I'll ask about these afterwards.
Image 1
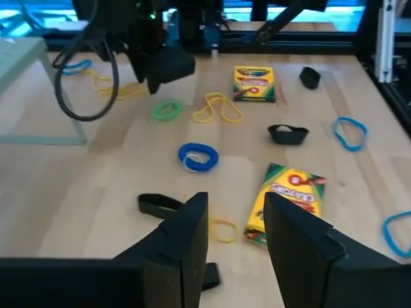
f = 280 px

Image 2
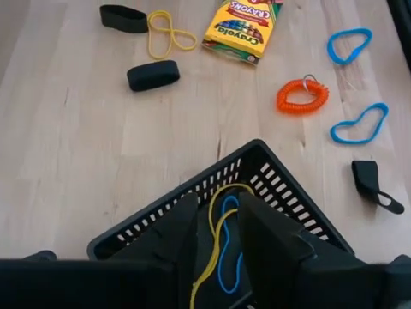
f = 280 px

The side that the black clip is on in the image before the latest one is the right.
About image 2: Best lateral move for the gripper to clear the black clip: left.
